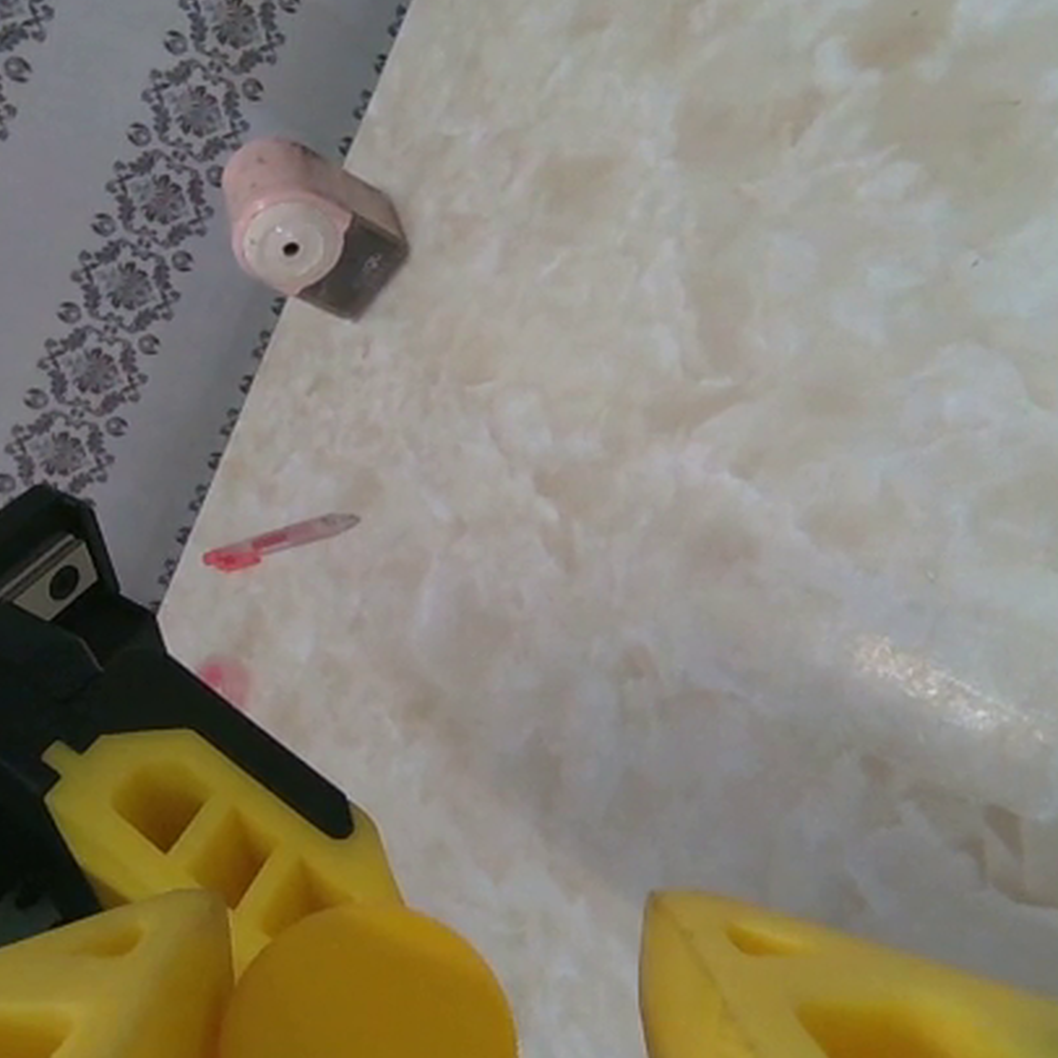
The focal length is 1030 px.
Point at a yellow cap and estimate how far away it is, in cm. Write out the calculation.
Position in the image: (368, 1030)
Edges: (222, 1035), (514, 1035)
Size in pixels = 514 - 222 = 292 px
Real size: about 2.5 cm
Depth = focal length * real size / size in pixels = 1030 * 2.5 / 292 = 8.8 cm
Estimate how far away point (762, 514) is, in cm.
34.4
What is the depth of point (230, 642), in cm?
59.0
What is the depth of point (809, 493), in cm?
33.3
